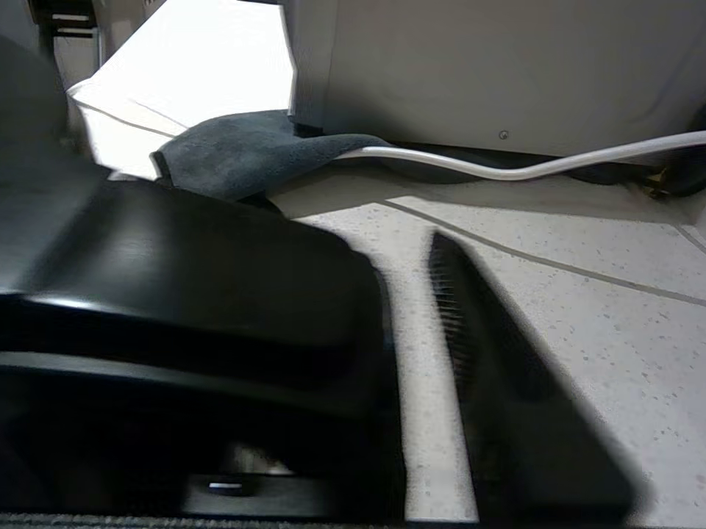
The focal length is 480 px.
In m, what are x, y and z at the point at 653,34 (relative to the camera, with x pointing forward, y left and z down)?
(0.381, -0.230, -0.177)

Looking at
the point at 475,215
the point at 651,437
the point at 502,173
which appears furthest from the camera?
the point at 475,215

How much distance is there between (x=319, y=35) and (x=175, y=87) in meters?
0.183

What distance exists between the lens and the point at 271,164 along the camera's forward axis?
0.338m

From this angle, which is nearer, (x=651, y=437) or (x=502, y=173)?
(x=651, y=437)

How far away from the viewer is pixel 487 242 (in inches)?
15.22

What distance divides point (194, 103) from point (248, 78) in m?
0.077

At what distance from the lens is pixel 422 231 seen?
1.252ft

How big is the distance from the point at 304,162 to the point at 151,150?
12.4cm

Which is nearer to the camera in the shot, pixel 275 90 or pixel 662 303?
pixel 662 303

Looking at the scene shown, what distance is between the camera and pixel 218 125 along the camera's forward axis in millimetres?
365

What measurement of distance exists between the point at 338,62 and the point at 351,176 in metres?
0.099

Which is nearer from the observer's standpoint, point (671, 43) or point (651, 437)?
point (651, 437)

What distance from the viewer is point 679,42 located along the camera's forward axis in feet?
1.285

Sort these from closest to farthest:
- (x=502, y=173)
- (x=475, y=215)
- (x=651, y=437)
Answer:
(x=651, y=437) < (x=502, y=173) < (x=475, y=215)

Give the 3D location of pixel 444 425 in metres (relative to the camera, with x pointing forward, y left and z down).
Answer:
(0.264, -0.050, 0.088)

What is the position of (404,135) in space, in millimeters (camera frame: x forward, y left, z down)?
(418, -44, -112)

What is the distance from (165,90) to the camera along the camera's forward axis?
0.443m

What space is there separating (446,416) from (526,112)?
275mm

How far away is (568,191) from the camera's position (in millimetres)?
464

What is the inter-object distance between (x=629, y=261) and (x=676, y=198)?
127 millimetres

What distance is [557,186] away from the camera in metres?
0.467

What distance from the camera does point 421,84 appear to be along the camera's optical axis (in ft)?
1.243
